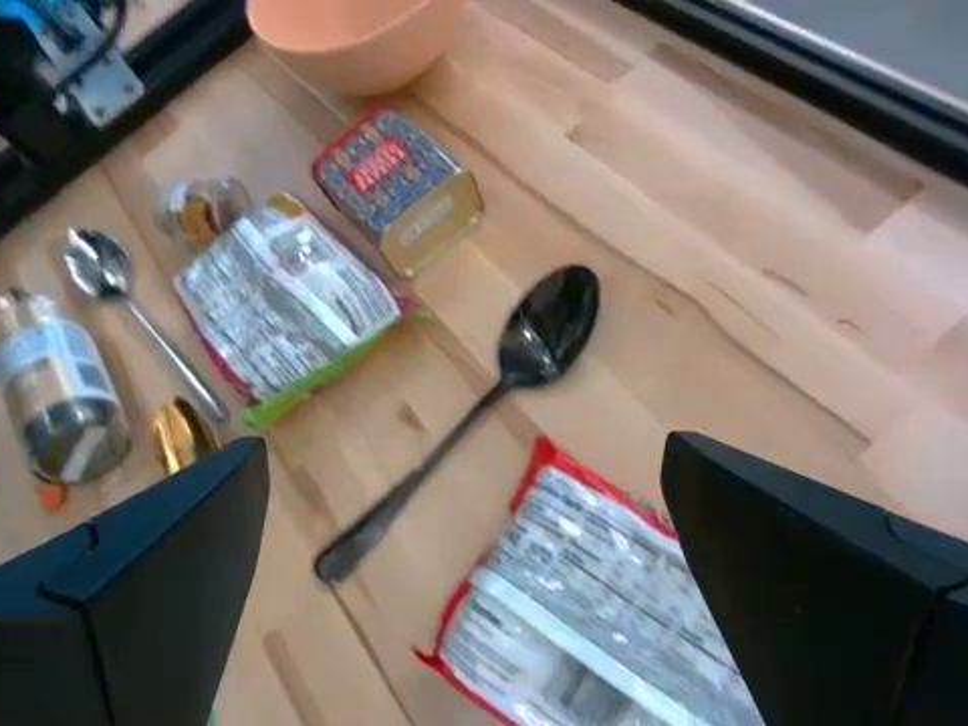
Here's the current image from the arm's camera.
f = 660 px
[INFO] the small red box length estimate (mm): 93
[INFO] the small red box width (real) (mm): 65
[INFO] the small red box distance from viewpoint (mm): 364
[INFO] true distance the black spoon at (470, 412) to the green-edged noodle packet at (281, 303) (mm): 121
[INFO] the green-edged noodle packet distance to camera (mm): 367
